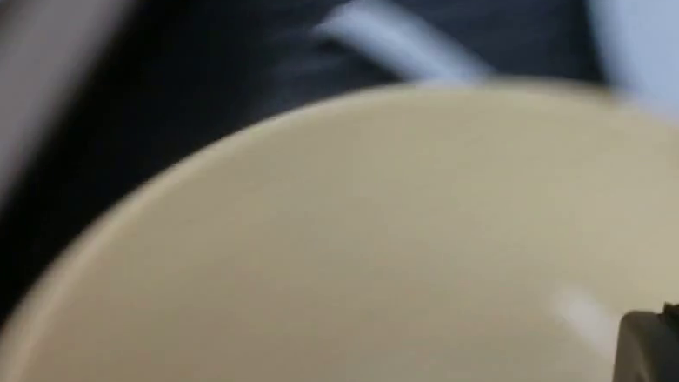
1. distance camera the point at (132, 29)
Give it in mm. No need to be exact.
242
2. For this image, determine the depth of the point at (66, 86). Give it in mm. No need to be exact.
234
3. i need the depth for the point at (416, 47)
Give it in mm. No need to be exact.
242
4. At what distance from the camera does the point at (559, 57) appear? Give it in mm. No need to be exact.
240
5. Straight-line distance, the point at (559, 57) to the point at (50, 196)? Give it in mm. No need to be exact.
162
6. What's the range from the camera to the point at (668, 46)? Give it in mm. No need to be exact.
236
